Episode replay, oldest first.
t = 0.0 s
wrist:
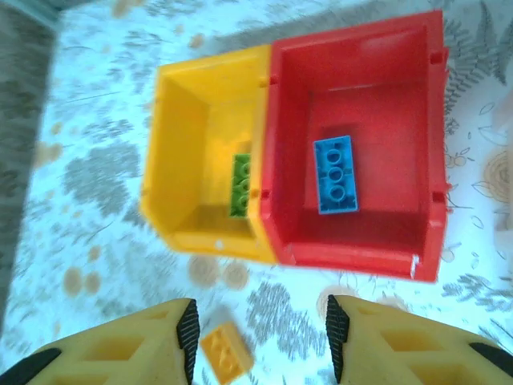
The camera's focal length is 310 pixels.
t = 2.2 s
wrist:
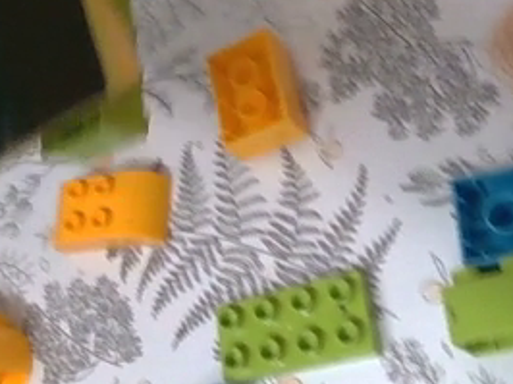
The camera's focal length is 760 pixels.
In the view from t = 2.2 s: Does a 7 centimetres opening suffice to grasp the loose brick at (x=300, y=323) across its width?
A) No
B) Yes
B

